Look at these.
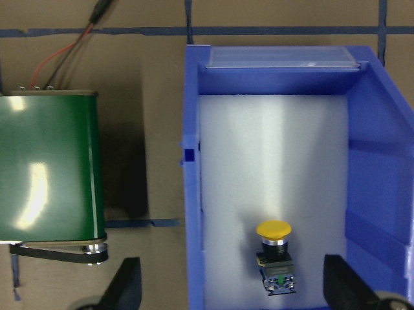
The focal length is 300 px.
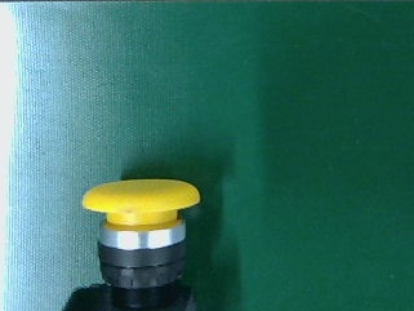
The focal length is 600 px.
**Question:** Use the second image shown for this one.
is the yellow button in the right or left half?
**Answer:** left

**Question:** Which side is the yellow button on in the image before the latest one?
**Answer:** right

